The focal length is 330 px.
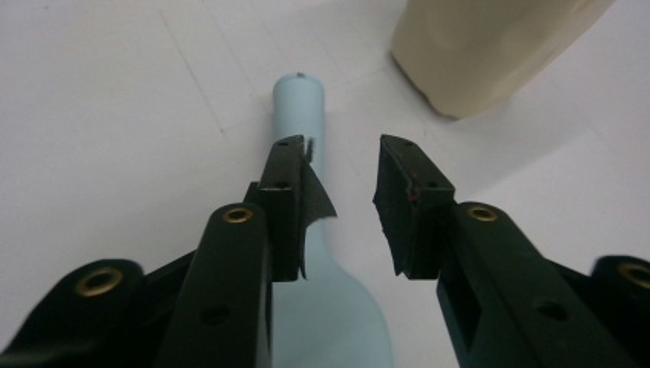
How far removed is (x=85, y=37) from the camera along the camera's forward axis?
209 millimetres

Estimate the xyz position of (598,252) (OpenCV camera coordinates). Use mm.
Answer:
(174, 43, 210)

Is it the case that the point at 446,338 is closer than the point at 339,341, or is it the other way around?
the point at 339,341

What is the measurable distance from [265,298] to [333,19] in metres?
0.235

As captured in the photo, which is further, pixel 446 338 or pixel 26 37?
pixel 26 37

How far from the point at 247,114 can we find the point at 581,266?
8.95 inches

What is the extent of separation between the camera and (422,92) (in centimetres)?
23.4

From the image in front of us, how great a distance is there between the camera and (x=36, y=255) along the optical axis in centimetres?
16.1

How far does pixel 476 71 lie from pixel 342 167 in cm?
9.2

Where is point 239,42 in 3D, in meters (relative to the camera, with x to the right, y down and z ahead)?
(-0.058, -0.097, 0.226)

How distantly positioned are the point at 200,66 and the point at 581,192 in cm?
26.8

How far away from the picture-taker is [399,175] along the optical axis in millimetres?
93

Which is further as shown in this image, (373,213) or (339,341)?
(373,213)

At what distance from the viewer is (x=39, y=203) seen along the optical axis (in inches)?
6.66

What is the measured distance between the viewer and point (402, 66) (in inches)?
8.94

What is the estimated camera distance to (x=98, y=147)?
184 mm

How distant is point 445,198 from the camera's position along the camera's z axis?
0.081 m

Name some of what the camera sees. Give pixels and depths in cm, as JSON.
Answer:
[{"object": "brush handle", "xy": [307, 128], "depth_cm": 17.7}]
